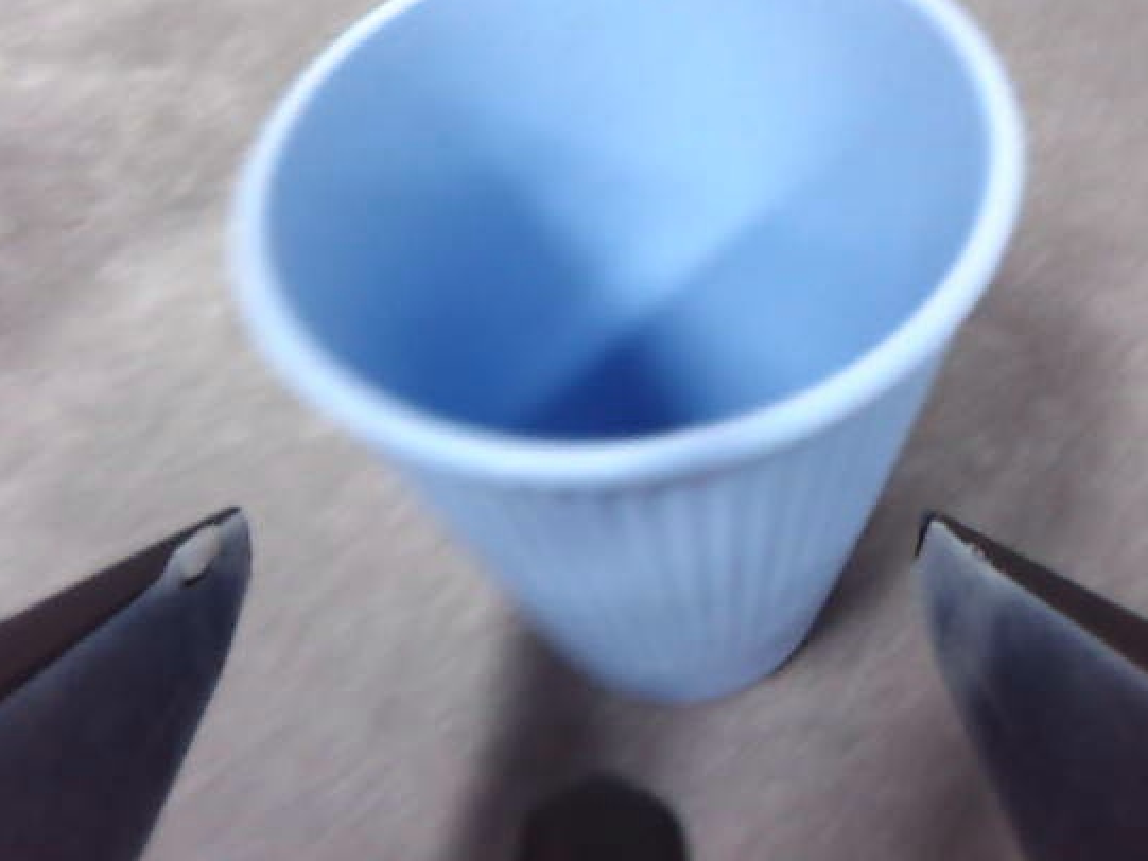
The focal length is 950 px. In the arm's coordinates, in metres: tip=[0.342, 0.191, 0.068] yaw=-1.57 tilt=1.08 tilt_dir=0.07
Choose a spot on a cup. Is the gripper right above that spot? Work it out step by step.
Cup: pixel (624, 225)
Where the gripper would land: (617, 668)
Gap right in the image ~ 0.007 m
Gap up in the image ~ 0.056 m
Image right, in the arm's axes = (cos(yaw), sin(yaw)) = (cos(-1.57), sin(-1.57)) = (0.001, -1.000)
Image up, in the arm's axes = (-sin(yaw), cos(yaw)) = (1.000, 0.001)
Move = gap right * image right + gap up * image up = 0.007 * (0.001, -1.000) + 0.056 * (1.000, 0.001) = (0.056, -0.007) m
New position = tip + move = (0.342, 0.191) + (0.056, -0.007) = (0.398, 0.184) m
Distance to move = sqrt(0.056**2 + (-0.007)**2) = 0.056 m
Lined up (within 0.02 m)? 0.056 >= 0.02, so no
